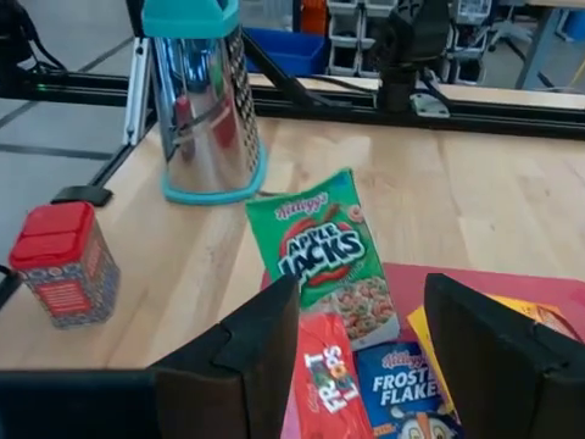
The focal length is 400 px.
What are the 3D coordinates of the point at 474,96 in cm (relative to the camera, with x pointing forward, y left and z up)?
(66.9, -32.0, 21.5)

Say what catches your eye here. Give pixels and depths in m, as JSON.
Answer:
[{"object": "red box", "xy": [327, 378], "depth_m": 0.171}, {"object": "green box", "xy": [327, 253], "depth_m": 0.256}, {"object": "blue box", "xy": [412, 388], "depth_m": 0.250}]

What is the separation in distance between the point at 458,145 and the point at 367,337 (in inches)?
15.79

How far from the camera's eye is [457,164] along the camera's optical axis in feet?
1.71

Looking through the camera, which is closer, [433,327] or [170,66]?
[433,327]

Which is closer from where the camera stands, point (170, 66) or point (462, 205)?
point (170, 66)

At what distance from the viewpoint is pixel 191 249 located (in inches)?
15.89

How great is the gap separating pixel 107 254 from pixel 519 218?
16.99 inches

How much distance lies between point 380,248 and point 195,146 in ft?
0.73

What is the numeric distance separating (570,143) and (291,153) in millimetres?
424

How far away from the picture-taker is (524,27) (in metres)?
3.27

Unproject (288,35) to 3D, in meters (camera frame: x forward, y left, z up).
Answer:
(2.295, 0.021, 1.062)

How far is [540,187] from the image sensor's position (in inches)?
18.91

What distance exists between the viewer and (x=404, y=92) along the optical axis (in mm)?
573

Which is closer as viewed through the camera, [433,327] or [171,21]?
[433,327]

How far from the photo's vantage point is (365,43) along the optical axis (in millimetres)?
2002

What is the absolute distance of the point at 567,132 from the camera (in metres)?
0.57

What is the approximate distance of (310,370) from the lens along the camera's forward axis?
0.17 m
